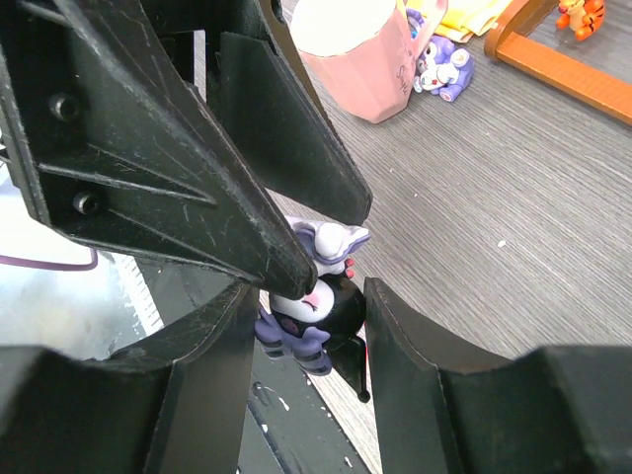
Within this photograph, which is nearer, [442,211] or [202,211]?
[202,211]

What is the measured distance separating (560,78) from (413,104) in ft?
0.39

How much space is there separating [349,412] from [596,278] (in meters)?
0.20

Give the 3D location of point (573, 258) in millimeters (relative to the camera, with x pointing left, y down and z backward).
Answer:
(-181, 15, -272)

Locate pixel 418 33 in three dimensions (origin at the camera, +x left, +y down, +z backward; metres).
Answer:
(-0.087, -0.176, -0.332)

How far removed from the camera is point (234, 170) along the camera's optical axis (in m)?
0.10

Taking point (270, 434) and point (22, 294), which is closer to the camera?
point (270, 434)

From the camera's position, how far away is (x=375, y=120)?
35.4 centimetres

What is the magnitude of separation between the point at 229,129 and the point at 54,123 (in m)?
0.07

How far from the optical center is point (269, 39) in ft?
0.42

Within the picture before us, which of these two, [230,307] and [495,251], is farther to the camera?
[495,251]

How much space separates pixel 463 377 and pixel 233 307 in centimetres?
7.1

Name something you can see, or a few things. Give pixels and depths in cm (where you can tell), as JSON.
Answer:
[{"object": "purple-and-white figurine", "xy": [444, 67], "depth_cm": 31.8}, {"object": "orange tiger figurine", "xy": [578, 15]}, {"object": "yellow toy", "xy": [469, 15]}, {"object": "pink mug", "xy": [355, 54], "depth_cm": 26.9}]

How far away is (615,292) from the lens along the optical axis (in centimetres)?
25.6

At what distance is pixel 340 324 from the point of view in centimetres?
12.8

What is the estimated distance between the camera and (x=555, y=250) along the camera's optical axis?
27.8 cm

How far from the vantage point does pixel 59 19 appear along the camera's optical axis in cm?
8.5

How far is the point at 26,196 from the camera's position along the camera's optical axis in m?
0.11
